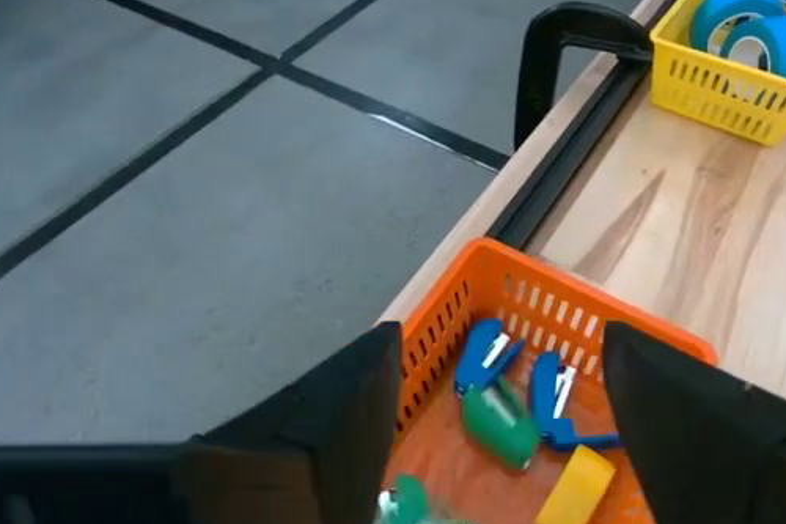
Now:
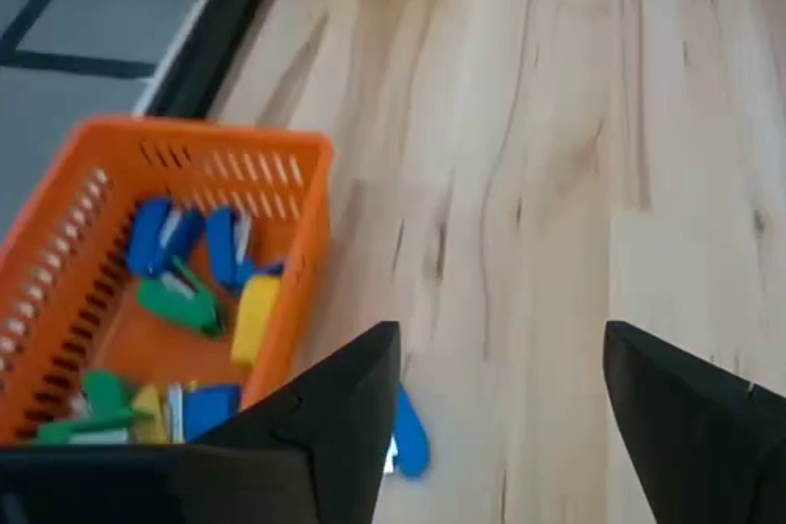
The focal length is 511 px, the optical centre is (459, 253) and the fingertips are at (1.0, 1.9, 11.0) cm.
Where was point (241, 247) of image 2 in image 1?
[561, 397]
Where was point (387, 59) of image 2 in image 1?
[719, 242]
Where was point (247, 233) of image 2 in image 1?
[569, 385]
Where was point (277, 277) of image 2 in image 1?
[607, 457]
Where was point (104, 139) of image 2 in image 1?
[482, 259]
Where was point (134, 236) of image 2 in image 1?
[465, 347]
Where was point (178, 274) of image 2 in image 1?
[501, 393]
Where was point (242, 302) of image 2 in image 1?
[566, 470]
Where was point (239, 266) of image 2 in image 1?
[557, 418]
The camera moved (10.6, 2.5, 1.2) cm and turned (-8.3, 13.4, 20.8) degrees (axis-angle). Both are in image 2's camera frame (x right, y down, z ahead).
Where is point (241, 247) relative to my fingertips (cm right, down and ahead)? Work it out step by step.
Match in image 1: (561, 397)
Lens distortion: small
Corrected for the turn = (561, 397) rotated by (8.3, -13.4, -20.8) degrees = (470, 296)
Disparity in x = 470 - 241 = 229 px
Pixels from centre = 470 - 459 = 11 px
Depth = (focal length * move right - pixels from centre * move ahead) / disparity = (511 * 10.6 - 11 * 1.2) / 229 = (5416.6 - 13.2) / 229 = 5403.4 / 229 = 23.6 cm
Right of the camera = (x - centre x) * depth / focal length = (241 - 459) * 23.6 / 511 = -10.1 cm
Down from the camera = (y - centre y) * depth / focal length = (247 - 253) * 23.6 / 511 = -0.3 cm
From the fingertips = (right, down, depth) - fingertips = (-10.1, -0.3, 23.6) - (1.0, 1.9, 11.0) = (-11.1, -2.2, 12.6) cm
Between the fingers? no
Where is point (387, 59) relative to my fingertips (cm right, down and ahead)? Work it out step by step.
Match in image 1: (719, 242)
Lens distortion: small
Corrected for the turn = (719, 242) rotated by (8.3, -13.4, -20.8) degrees = (557, 106)
Disparity in x = 557 - 387 = 170 px
Pixels from centre = 557 - 459 = 98 px
Depth = (focal length * move right - pixels from centre * move ahead) / disparity = (511 * 10.6 - 98 * 1.2) / 170 = (5416.6 - 117.6) / 170 = 5299 / 170 = 31.2 cm
Right of the camera = (x - centre x) * depth / focal length = (387 - 459) * 31.2 / 511 = -4.4 cm
Down from the camera = (y - centre y) * depth / focal length = (59 - 253) * 31.2 / 511 = -11.8 cm
From the fingertips = (right, down, depth) - fingertips = (-4.4, -11.8, 31.2) - (1.0, 1.9, 11.0) = (-5.4, -13.7, 20.2) cm
Between the fingers? no
